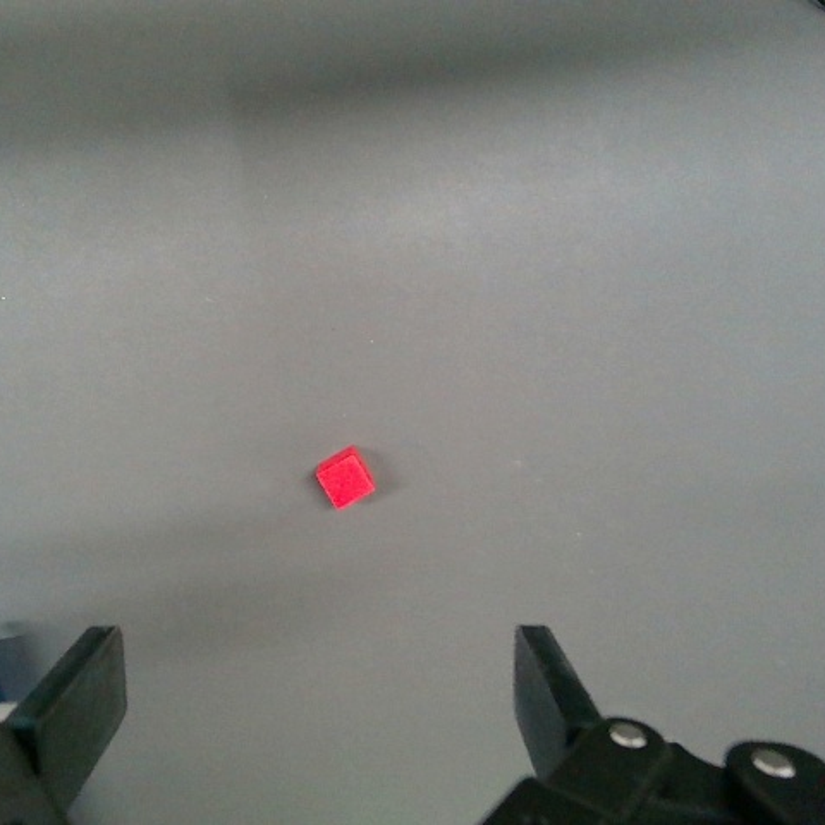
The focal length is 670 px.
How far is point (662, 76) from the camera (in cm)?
53.3
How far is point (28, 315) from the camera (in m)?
0.555
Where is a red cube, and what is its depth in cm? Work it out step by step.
Pixel: (342, 473)
Opposite edges: (332, 455), (357, 500)
Span in the image = √((357 - 332)² + (500 - 455)²) = 51 px
Actual span ≈ 4.4 cm
Distance = focal length · actual span / span in the image = 670 · 4.4 / 51 = 57.8 cm
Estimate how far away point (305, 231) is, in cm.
54.9
